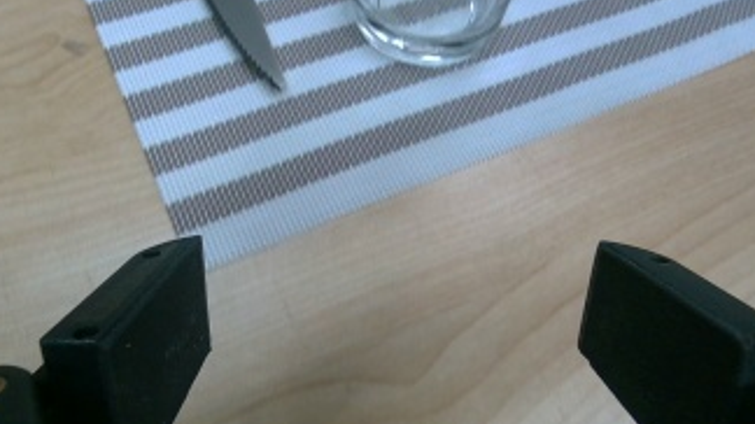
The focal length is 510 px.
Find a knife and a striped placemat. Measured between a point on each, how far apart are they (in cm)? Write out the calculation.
Knife: at (248, 19), depth ≈ 18.5 cm
Striped placemat: at (271, 159), depth ≈ 17.0 cm
Difference across the image ≈ 5.5 cm
Depth difference = 18.5 - 17.0 = 1.5 cm
Total distance = √(difference across the image² + depth difference²) = √(5.5² + 1.5²) = 5.7 cm
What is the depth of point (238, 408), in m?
0.144
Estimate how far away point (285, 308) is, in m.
0.154
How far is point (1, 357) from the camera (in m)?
0.145
